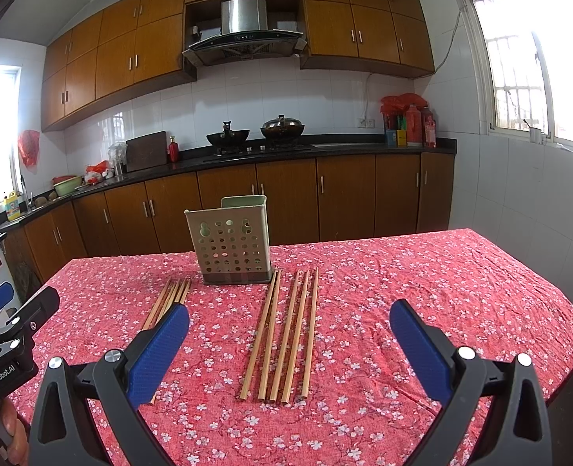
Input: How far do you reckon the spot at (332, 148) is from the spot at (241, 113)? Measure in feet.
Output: 2.7
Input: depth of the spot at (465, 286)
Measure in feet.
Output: 1.1
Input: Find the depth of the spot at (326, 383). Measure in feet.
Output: 0.7
